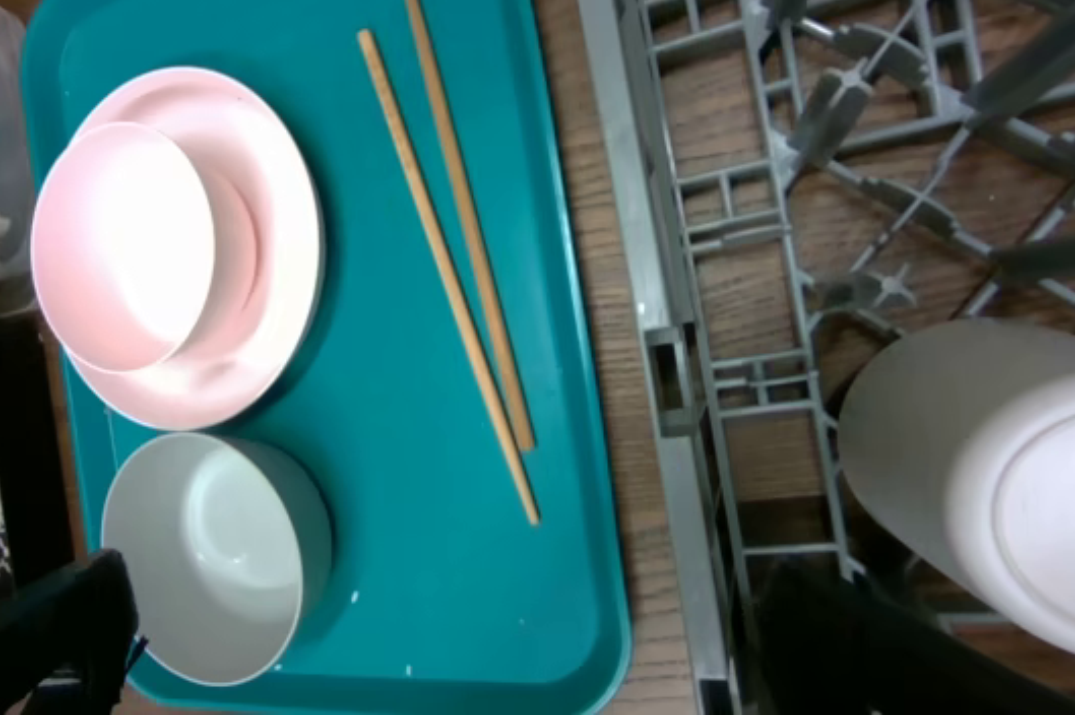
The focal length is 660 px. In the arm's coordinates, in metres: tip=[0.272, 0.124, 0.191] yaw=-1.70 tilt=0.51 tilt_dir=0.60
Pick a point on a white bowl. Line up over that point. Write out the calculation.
White bowl: at (216, 525)
Spot straight below the gripper: (609, 407)
Offset right in the picture: about -0.207 m
Offset up in the picture: about -0.076 m
Picture right, in the arm's axes = (cos(yaw), sin(yaw)) = (cos(-1.70), sin(-1.70)) = (-0.129, -0.992)
Picture up, in the arm's axes = (-sin(yaw), cos(yaw)) = (0.992, -0.129)
Move = offset right * picture right + offset up * picture up = -0.207 * (-0.129, -0.992) + (-0.076) * (0.992, -0.129) = (-0.049, 0.215) m
New position = tip + move = (0.272, 0.124) + (-0.049, 0.215) = (0.223, 0.339) m
Distance to move = sqrt((-0.049)^2 + 0.215^2) = 0.221 m
Lined up already (within 0.02 m)? 0.221 >= 0.02, so no
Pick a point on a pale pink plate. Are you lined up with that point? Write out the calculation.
Pale pink plate: at (179, 397)
Spot straight below the gripper: (609, 407)
Offset right in the picture: about -0.225 m
Offset up in the picture: about -0.007 m
Picture right, in the arm's axes = (cos(yaw), sin(yaw)) = (cos(-1.70), sin(-1.70)) = (-0.129, -0.992)
Picture up, in the arm's axes = (-sin(yaw), cos(yaw)) = (0.992, -0.129)
Move = offset right * picture right + offset up * picture up = -0.225 * (-0.129, -0.992) + (-0.007) * (0.992, -0.129) = (0.022, 0.224) m
New position = tip + move = (0.272, 0.124) + (0.022, 0.224) = (0.294, 0.348) m
Distance to move = sqrt(0.022^2 + 0.224^2) = 0.225 m
Lined up (within 0.02 m)? 0.225 >= 0.02, so no
